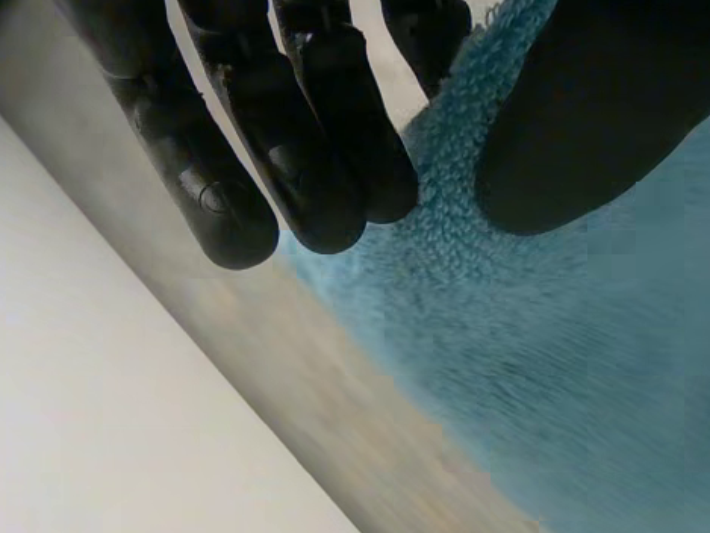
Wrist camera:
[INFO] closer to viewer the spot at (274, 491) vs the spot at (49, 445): the spot at (49, 445)
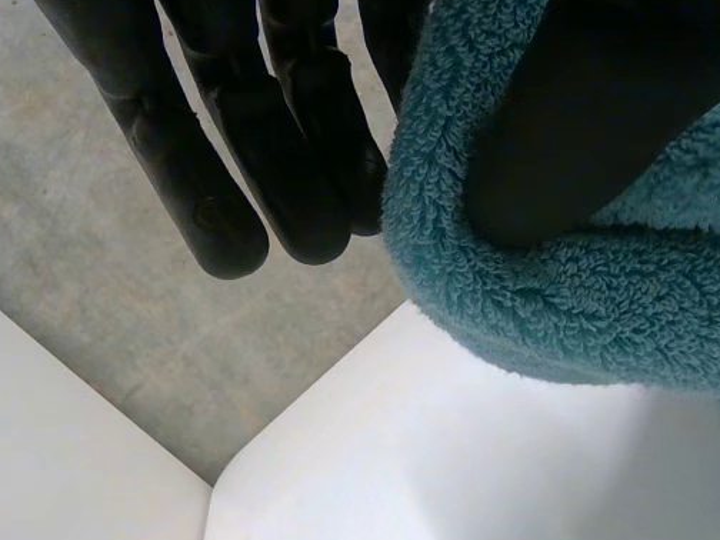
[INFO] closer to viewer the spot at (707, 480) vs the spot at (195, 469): the spot at (707, 480)
